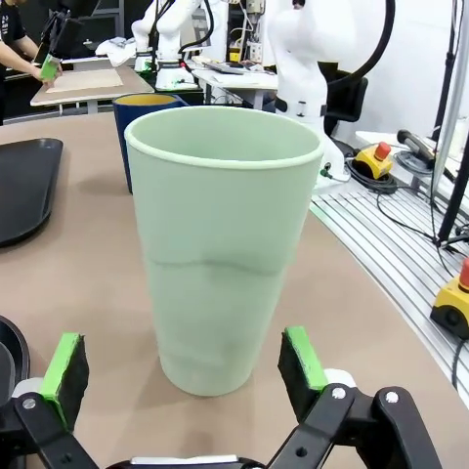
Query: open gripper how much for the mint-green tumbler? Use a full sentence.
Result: The real width of the mint-green tumbler is roughly 7.3 cm.
